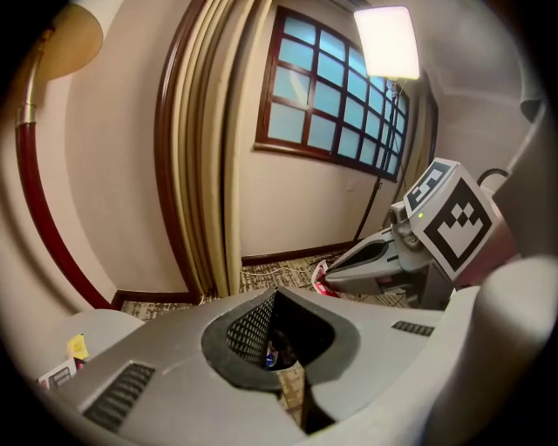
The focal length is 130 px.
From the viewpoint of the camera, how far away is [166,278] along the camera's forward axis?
1.905 feet

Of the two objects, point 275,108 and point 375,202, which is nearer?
point 275,108

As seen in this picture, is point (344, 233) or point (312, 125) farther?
point (344, 233)

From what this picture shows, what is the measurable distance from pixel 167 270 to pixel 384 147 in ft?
6.746

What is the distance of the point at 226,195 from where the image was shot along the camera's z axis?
1.661ft

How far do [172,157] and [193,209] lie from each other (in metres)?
0.241

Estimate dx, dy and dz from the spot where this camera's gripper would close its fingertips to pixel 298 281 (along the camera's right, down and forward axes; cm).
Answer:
(17.5, 45.3, 90.8)

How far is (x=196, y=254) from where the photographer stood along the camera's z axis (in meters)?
0.640

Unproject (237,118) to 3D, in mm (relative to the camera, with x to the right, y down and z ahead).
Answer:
(-135, -359, 383)

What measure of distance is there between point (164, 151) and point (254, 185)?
530 millimetres

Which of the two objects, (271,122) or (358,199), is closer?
(271,122)

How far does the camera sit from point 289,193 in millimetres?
922

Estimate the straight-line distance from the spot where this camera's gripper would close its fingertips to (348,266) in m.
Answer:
0.087

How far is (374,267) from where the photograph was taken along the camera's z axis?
0.358 feet

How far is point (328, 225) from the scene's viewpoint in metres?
1.205

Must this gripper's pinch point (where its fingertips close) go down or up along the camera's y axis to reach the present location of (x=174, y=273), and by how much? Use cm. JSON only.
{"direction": "down", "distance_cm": 23.4}

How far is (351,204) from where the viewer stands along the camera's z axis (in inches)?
46.98

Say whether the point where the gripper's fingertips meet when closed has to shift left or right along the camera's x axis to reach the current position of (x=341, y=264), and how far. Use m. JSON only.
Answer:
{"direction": "right", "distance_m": 0.079}

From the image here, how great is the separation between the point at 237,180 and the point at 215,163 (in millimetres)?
105

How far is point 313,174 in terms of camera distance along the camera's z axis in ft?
3.005

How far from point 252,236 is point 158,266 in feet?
2.103

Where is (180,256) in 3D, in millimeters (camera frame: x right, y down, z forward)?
(-460, 175, 544)

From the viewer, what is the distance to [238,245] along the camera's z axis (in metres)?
0.667

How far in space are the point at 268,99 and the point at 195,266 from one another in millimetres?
1052

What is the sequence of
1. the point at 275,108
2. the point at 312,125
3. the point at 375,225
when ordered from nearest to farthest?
the point at 275,108, the point at 312,125, the point at 375,225

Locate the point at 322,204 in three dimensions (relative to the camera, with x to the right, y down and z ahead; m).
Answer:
(0.384, -0.136, 1.068)

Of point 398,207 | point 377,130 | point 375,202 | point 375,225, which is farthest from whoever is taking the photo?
point 375,225
